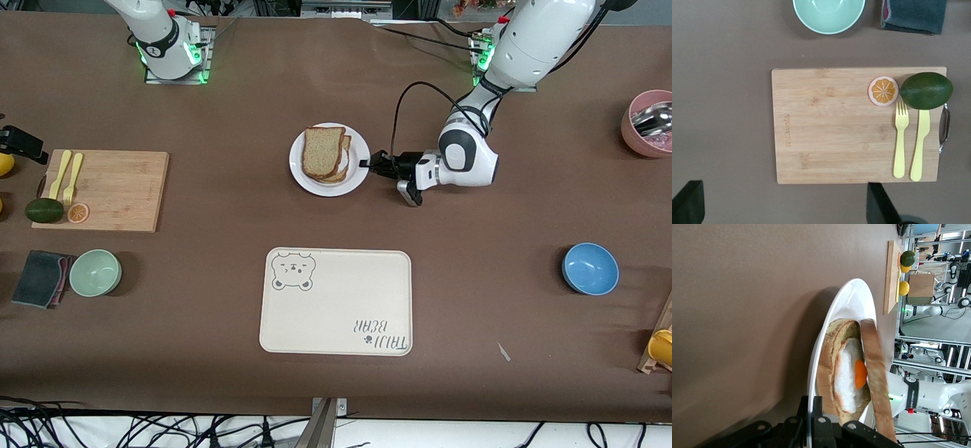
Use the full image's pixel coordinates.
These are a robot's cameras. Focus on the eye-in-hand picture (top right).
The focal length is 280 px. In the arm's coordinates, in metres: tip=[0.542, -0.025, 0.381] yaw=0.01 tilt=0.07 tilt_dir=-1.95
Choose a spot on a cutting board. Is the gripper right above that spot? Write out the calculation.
Cutting board: at (848, 123)
Spot straight below the gripper: (804, 83)
Gap right in the picture ~ 0.085 m
Gap up in the picture ~ -0.078 m
Picture right, in the arm's axes = (cos(yaw), sin(yaw)) = (cos(0.01), sin(0.01)) = (1.000, 0.010)
Picture up, in the arm's axes = (-sin(yaw), cos(yaw)) = (-0.010, 1.000)
Move = gap right * picture right + gap up * picture up = 0.085 * (1.000, 0.010) + (-0.078) * (-0.010, 1.000) = (0.086, -0.077) m
Target = tip + move = (0.542, -0.025) + (0.086, -0.077) = (0.628, -0.102) m
Length of the move = sqrt(0.086**2 + (-0.077)**2) = 0.115 m
Lined up (within 0.02 m)? 0.115 >= 0.02, so no
